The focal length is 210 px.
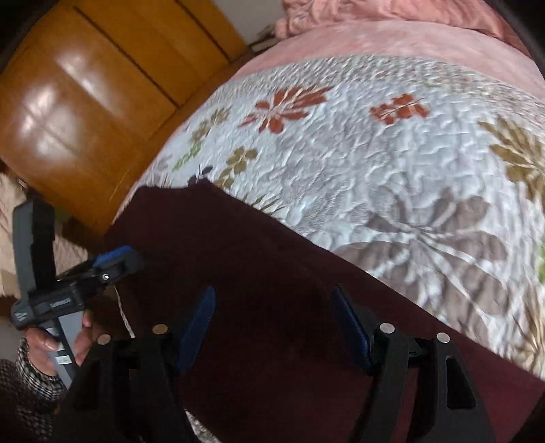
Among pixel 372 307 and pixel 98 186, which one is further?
pixel 98 186

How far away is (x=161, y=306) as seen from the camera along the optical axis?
0.212m

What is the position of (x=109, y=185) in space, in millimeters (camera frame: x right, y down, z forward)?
(-1181, -337, 1149)

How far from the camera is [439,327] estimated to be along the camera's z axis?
9.7 cm

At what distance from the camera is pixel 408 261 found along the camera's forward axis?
13.1cm

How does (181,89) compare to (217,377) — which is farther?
(181,89)

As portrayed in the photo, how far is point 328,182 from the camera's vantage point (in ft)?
0.650

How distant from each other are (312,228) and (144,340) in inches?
6.13

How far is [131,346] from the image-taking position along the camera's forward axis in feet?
0.204

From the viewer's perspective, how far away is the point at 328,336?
134 mm

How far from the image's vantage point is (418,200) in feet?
0.474

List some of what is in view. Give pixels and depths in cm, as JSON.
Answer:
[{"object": "pants", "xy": [273, 259], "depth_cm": 18.7}]

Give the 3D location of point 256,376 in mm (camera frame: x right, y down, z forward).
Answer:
(-12, 113, 137)

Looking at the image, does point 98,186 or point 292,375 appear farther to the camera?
point 98,186

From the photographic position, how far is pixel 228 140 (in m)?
0.341

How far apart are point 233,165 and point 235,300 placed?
19.5cm

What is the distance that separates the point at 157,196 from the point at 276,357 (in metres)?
0.373

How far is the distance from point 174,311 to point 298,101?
13.99 inches
